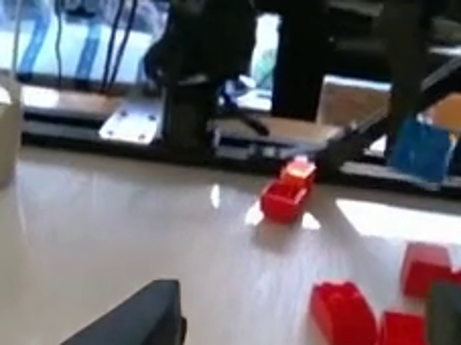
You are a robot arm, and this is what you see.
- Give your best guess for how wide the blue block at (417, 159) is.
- It measures about 28 millimeters.
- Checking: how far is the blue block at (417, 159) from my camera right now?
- I'd say 359 millimeters.
